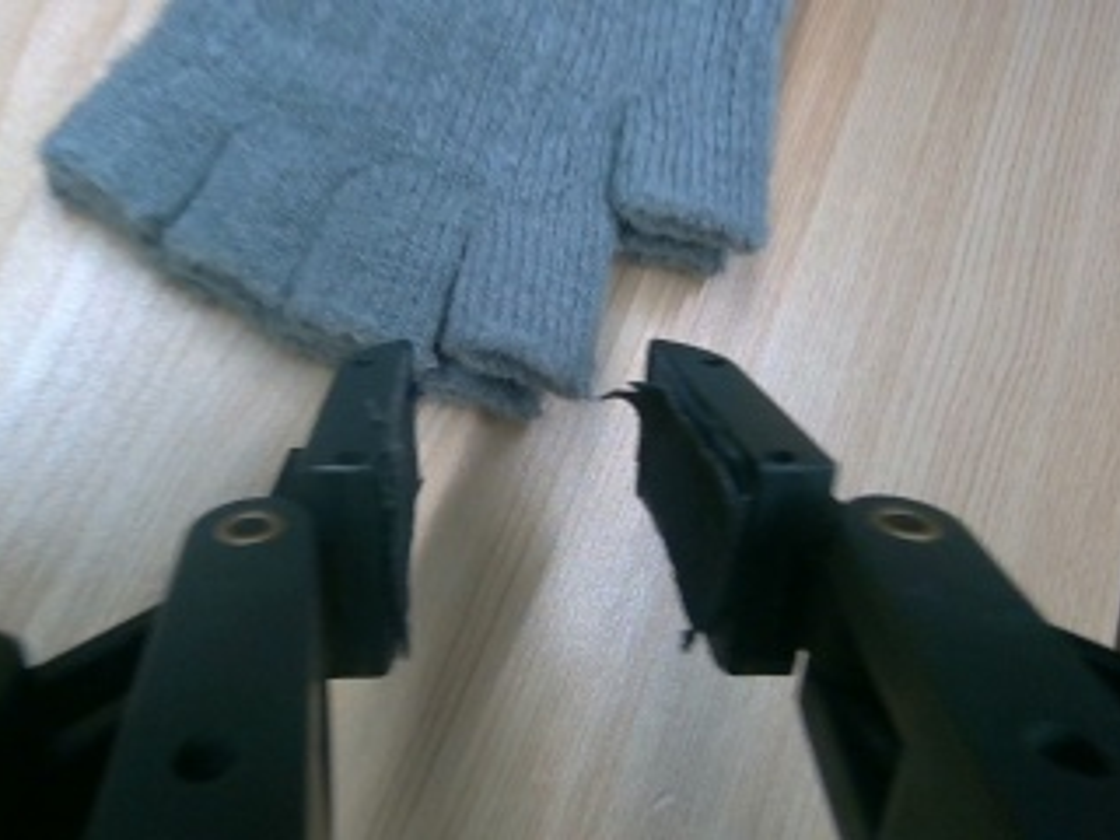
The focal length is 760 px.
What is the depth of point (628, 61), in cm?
14.6
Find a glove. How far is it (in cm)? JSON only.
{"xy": [390, 166], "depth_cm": 13.5}
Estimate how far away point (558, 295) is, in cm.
13.2
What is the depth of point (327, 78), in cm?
13.8
